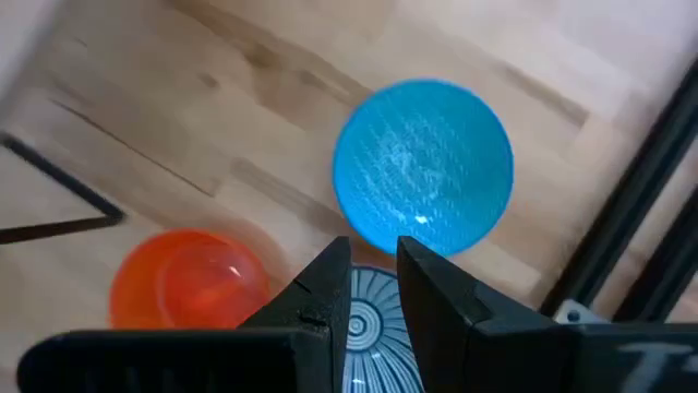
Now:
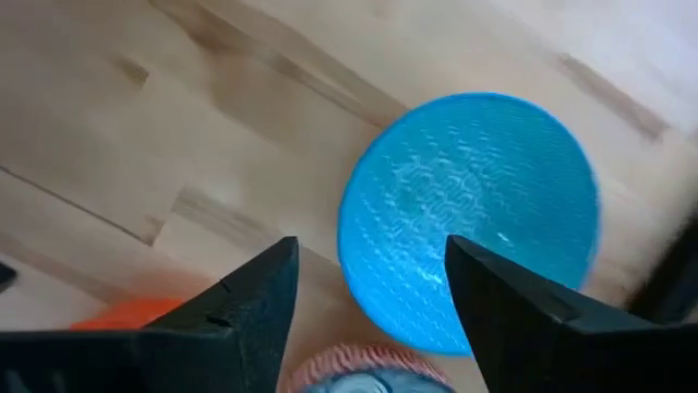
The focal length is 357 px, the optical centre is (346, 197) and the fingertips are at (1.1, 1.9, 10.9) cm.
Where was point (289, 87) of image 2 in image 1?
[310, 91]
